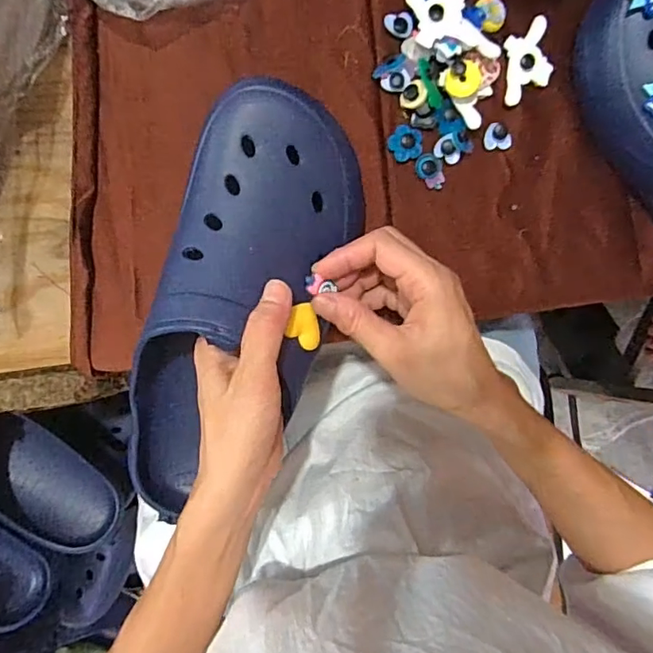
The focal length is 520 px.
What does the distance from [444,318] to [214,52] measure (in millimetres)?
249

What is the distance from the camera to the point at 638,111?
359 millimetres

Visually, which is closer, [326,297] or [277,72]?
[326,297]

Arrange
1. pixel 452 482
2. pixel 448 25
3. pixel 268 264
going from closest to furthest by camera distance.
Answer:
pixel 268 264 → pixel 448 25 → pixel 452 482

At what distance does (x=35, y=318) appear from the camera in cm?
36.6

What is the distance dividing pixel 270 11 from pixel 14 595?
597 millimetres

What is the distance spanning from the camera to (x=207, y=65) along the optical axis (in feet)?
1.21

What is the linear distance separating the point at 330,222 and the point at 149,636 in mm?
266

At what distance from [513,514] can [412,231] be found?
26.6 cm

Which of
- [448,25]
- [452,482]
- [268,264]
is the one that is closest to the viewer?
[268,264]

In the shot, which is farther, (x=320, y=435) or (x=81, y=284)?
(x=320, y=435)

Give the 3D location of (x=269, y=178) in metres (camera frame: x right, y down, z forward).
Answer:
(-0.034, -0.088, 0.310)

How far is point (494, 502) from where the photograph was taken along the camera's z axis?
457 millimetres

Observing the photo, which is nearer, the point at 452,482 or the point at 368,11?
the point at 368,11

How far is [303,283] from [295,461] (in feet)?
0.63

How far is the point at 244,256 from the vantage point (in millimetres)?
302

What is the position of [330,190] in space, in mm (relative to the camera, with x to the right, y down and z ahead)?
(3, -84, 324)

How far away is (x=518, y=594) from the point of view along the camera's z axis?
297mm

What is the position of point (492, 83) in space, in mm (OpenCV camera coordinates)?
(121, -178, 384)

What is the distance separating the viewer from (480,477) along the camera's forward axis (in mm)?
471

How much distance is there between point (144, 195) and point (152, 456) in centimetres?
18.5

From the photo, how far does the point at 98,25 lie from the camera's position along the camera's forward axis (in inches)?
14.01

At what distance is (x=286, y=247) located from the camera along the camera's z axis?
0.31m
